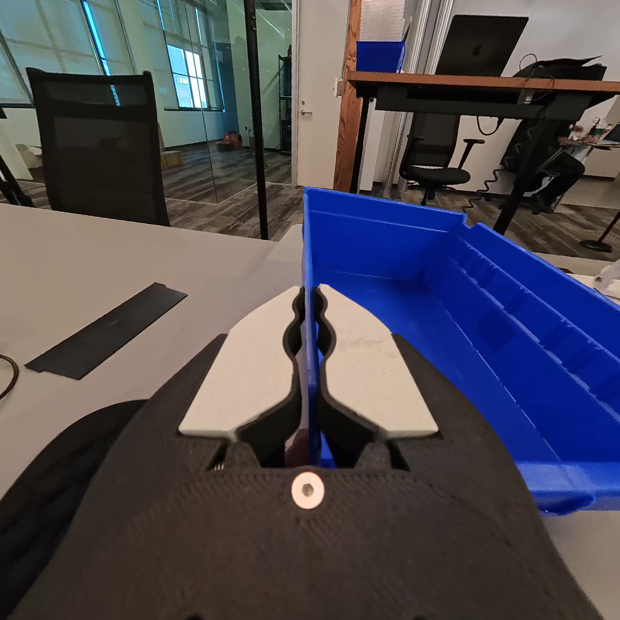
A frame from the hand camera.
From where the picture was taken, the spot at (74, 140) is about 0.81 meters away.
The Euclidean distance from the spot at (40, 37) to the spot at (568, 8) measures 6.63 meters.
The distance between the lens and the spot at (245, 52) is 4.20 meters.
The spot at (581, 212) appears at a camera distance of 3.51 meters.
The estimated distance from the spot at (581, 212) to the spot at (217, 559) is 5.23 meters.
